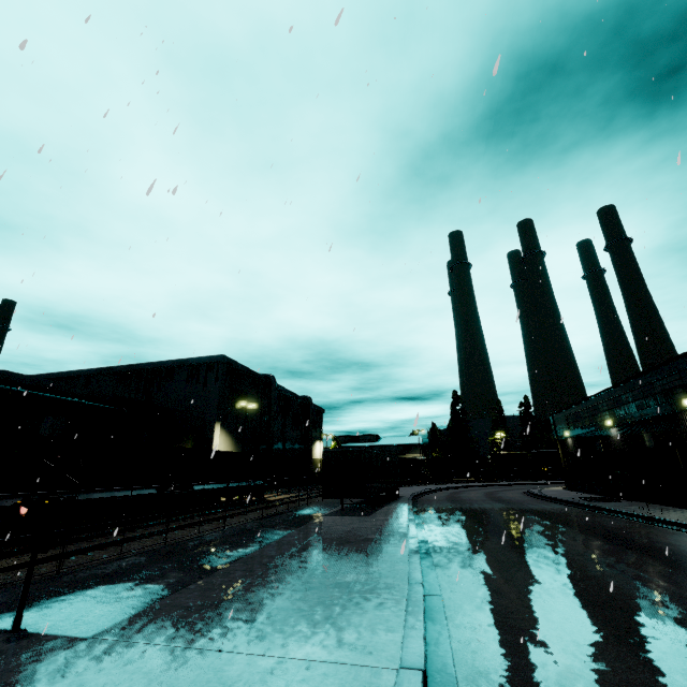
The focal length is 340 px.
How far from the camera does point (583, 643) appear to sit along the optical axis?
5.56 metres

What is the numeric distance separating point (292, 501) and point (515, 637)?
24.9m

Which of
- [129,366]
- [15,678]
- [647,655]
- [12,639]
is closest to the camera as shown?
[15,678]

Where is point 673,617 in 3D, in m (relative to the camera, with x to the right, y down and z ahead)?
(6.17, 5.12, 6.42)

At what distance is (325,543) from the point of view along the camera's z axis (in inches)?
485

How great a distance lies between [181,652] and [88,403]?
120ft

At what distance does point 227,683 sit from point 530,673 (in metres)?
4.11

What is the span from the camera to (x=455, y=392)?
262 feet

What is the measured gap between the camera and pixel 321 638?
5.36 m

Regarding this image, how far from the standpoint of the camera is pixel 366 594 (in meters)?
7.22

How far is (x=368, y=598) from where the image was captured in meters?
6.97

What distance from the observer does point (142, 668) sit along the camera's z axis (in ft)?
15.3

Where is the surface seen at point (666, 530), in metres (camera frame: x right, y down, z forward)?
(13.81, 8.02, 14.71)

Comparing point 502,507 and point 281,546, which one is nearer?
point 281,546

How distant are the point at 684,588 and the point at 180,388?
4368 centimetres

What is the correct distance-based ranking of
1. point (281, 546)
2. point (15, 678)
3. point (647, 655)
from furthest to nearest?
point (281, 546)
point (647, 655)
point (15, 678)

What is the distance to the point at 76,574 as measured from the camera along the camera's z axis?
9711 mm

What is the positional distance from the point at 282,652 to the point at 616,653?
5075 millimetres

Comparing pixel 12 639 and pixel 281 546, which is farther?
pixel 281 546

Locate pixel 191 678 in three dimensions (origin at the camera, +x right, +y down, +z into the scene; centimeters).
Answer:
(-194, 428, 439)

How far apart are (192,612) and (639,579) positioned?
10516mm

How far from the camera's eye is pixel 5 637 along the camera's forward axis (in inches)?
223

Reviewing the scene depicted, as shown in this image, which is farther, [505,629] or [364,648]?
[505,629]
